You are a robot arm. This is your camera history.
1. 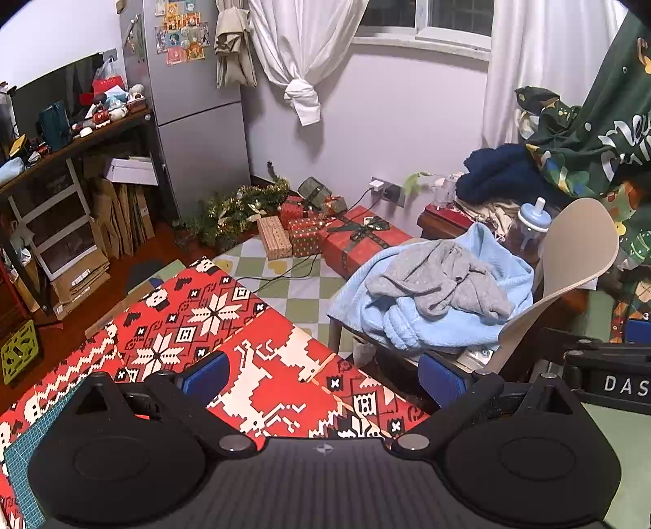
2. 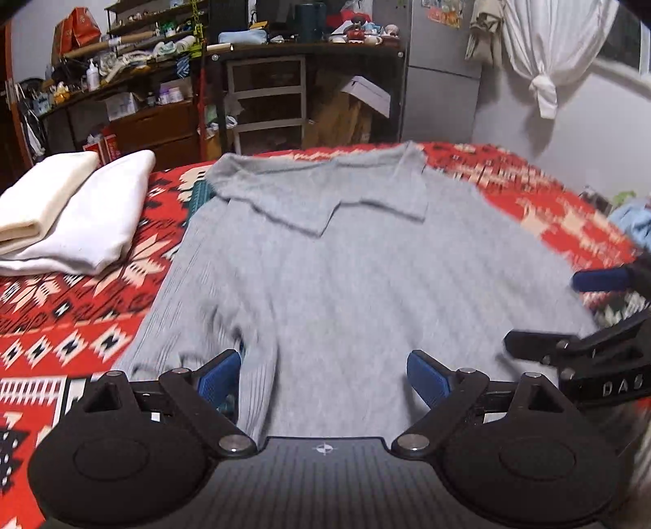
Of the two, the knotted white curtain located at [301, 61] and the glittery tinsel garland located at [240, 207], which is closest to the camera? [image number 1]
the knotted white curtain

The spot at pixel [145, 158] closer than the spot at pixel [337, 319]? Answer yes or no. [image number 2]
no

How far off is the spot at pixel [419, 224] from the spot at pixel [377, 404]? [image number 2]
0.19 m

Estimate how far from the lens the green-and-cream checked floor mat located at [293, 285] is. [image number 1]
1.29 m

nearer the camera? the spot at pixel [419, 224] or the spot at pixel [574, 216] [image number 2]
the spot at pixel [419, 224]

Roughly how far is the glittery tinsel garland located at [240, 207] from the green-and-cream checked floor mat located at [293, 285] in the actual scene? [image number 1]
0.58 m

